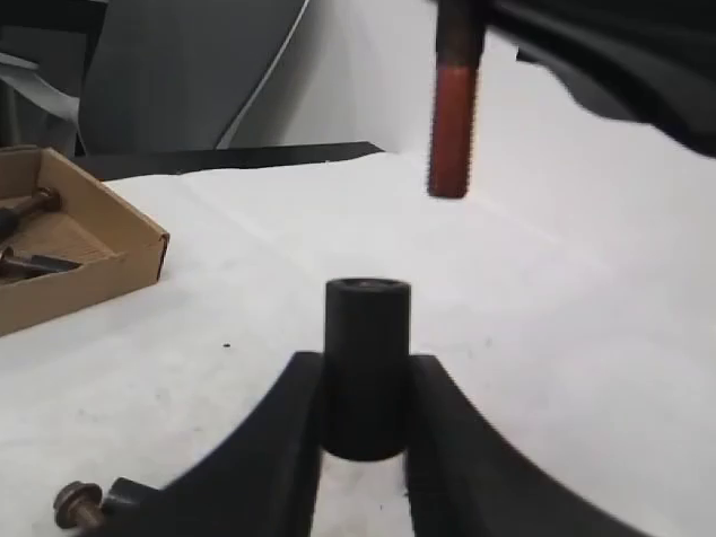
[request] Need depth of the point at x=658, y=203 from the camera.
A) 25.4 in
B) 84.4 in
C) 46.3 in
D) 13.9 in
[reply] A
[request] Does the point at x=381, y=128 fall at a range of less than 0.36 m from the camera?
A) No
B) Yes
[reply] A
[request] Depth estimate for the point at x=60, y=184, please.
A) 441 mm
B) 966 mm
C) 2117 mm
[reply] A
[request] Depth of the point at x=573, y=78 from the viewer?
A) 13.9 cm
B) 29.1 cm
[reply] A
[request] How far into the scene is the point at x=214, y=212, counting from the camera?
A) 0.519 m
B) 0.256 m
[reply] A
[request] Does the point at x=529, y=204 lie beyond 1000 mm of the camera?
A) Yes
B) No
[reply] B
